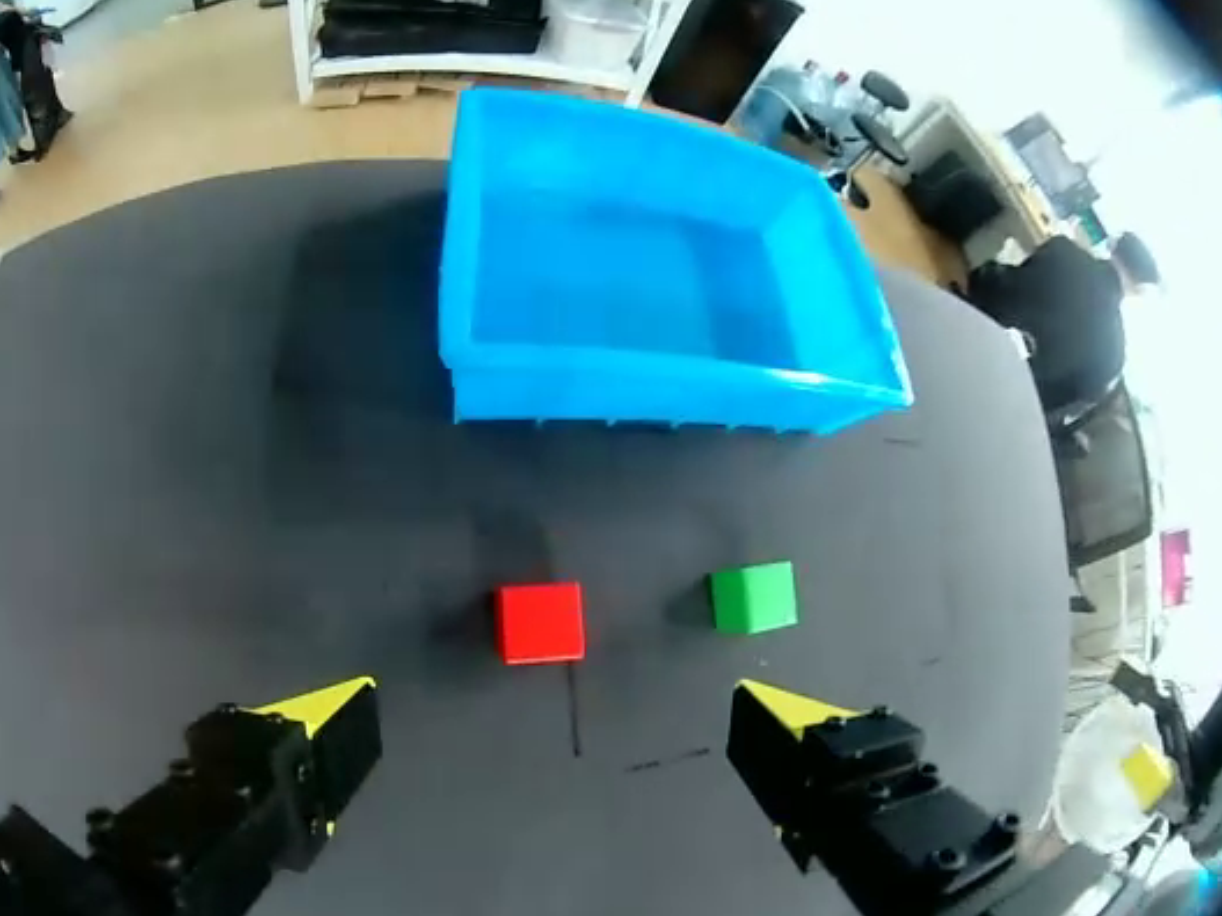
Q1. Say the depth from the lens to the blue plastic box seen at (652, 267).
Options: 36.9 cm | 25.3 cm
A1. 25.3 cm

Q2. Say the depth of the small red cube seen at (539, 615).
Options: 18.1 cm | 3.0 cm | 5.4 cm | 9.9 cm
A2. 18.1 cm

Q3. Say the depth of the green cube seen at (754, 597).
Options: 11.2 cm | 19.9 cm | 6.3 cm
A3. 19.9 cm

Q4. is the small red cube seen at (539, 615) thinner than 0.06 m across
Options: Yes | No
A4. Yes

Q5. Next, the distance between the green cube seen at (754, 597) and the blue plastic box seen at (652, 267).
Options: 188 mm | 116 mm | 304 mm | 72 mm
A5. 188 mm

